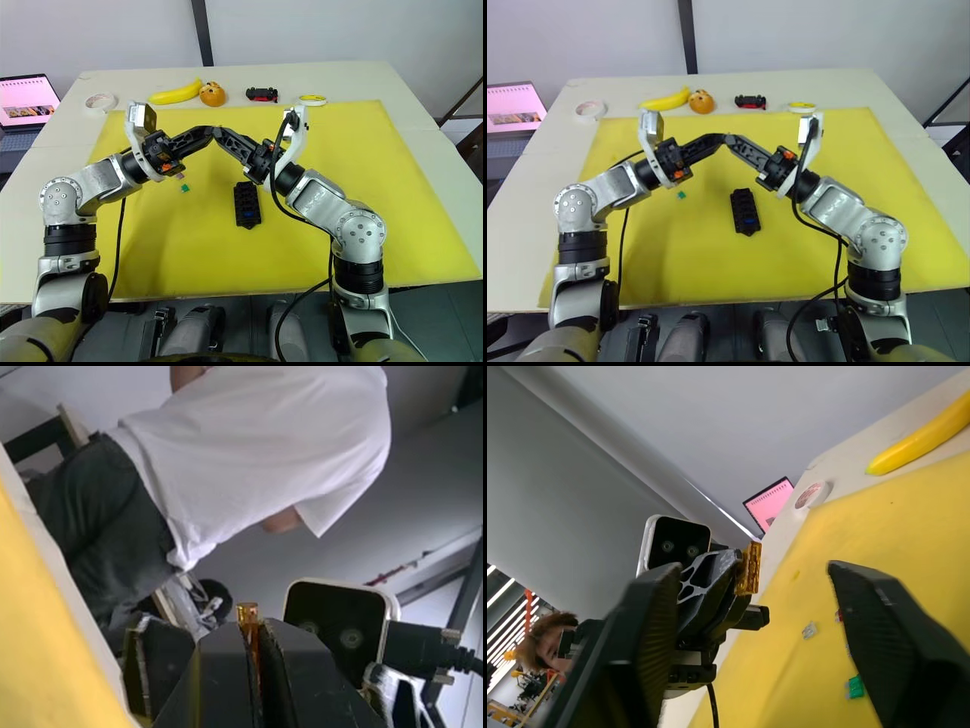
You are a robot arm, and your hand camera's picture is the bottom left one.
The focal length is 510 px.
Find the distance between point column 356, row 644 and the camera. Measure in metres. About 0.205 metres.
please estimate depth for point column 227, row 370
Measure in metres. Around 1.122 metres.
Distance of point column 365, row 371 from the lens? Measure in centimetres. Roughly 117.1 centimetres from the viewpoint.
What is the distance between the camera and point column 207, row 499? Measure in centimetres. It's roughly 109.2 centimetres from the lens.
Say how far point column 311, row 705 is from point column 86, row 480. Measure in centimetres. The distance is about 101.3 centimetres.
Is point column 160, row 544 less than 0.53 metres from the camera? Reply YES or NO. NO.
